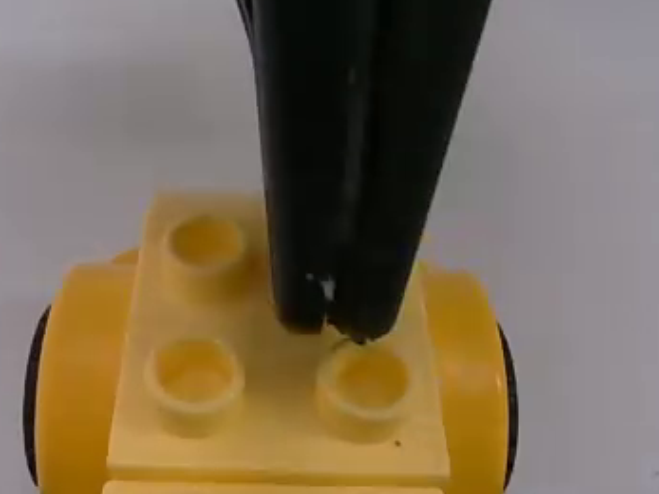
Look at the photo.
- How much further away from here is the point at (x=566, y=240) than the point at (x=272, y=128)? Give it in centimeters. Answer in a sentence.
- The point at (x=566, y=240) is 9.5 centimeters farther back.
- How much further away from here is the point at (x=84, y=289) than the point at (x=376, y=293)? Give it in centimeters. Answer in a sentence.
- The point at (x=84, y=289) is 2.7 centimeters farther back.
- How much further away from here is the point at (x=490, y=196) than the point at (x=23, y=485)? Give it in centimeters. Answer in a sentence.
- The point at (x=490, y=196) is 5.2 centimeters farther back.
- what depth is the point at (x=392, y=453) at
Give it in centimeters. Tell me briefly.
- 6.8 centimeters from the camera.
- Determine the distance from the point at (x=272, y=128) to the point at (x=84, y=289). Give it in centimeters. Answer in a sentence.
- I get 4.3 centimeters.
